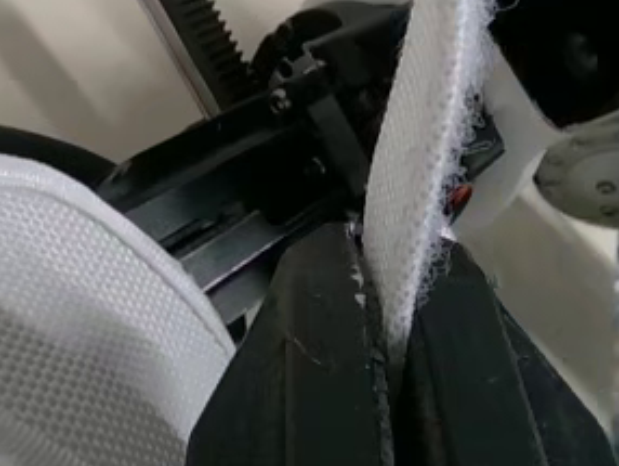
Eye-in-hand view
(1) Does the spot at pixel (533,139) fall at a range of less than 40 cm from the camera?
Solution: yes
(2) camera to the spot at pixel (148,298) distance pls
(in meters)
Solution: Somewhere near 0.115 m.
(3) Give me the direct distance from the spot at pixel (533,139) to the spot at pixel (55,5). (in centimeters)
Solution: Close to 12.5 cm.
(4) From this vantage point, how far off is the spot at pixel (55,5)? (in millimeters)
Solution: Roughly 214 mm from the viewpoint.
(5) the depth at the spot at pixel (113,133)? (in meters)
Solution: 0.206 m from the camera.
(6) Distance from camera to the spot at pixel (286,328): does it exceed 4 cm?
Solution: yes
